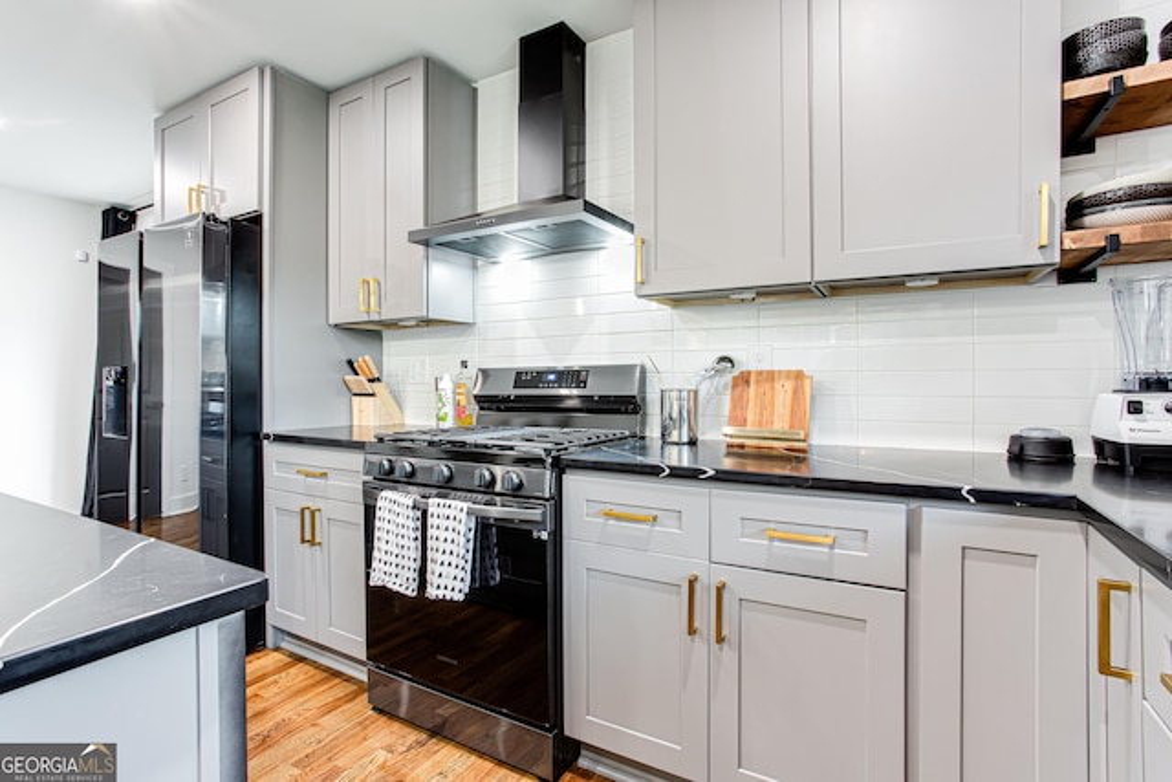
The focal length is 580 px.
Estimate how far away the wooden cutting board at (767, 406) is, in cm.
194.2
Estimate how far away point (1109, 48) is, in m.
1.404
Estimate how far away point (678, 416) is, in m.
2.033
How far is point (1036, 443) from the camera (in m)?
1.542
